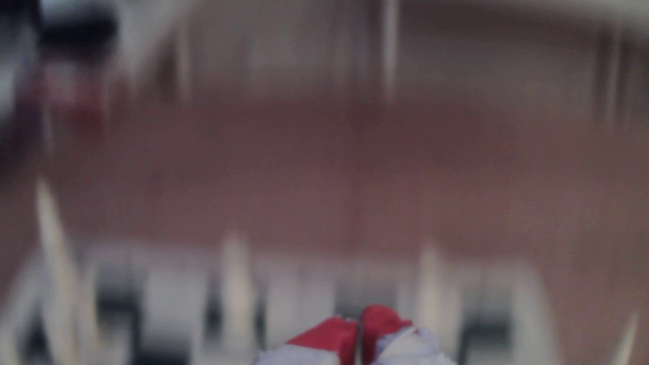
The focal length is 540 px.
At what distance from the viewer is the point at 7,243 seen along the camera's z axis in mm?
362

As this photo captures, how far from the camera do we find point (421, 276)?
1.191 ft

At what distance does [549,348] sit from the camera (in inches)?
11.53

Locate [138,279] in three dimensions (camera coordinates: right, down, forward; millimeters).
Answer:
(-126, 65, 339)

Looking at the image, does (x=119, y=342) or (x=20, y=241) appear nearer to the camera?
(x=119, y=342)

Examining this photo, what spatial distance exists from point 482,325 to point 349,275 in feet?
0.324

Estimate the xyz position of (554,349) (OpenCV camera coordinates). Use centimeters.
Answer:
(14.5, 10.3, 29.2)

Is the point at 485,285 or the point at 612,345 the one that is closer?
the point at 612,345

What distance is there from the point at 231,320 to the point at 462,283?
0.523 ft

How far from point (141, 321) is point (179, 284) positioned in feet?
0.142

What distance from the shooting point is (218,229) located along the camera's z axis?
0.405m

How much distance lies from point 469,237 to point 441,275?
0.063 meters

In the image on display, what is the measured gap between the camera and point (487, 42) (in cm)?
72.2

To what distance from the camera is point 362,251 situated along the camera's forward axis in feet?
1.271

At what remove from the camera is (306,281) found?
13.83 inches

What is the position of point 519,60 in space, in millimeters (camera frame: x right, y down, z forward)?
(289, -186, 728)

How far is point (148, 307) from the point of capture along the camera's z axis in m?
0.313

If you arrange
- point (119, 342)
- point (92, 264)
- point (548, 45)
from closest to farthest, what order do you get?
1. point (119, 342)
2. point (92, 264)
3. point (548, 45)

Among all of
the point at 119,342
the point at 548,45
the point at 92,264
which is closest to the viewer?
the point at 119,342

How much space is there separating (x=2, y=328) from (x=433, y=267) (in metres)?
0.303

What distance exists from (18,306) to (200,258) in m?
0.140

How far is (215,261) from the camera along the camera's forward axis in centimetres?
36.5

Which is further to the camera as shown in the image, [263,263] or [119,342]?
[263,263]
